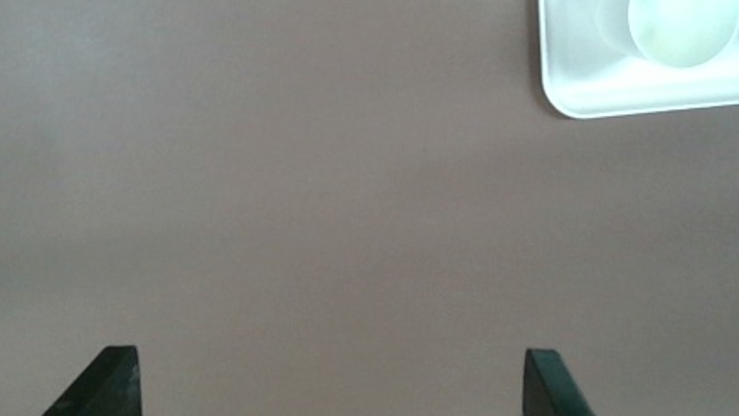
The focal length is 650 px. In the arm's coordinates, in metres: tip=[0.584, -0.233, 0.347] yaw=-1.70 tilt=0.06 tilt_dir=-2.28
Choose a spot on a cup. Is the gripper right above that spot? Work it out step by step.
Cup: at (672, 12)
Going straight down, the gripper lands at: (337, 163)
Gap right in the picture ≈ 0.258 m
Gap up in the picture ≈ 0.112 m
Picture right, in the arm's axes = (cos(yaw), sin(yaw)) = (cos(-1.70), sin(-1.70)) = (-0.129, -0.992)
Picture up, in the arm's axes = (-sin(yaw), cos(yaw)) = (0.992, -0.129)
Move = gap right × picture right + gap up × picture up = 0.258 × (-0.129, -0.992) + 0.112 × (0.992, -0.129) = (0.078, -0.270) m
Goal = tip + move = (0.584, -0.233) + (0.078, -0.270) = (0.662, -0.503) m
Length of the move = √(0.078² + (-0.270)²) = 0.281 m
Lined up (within 0.02 m)? 0.281 ≥ 0.02, so no
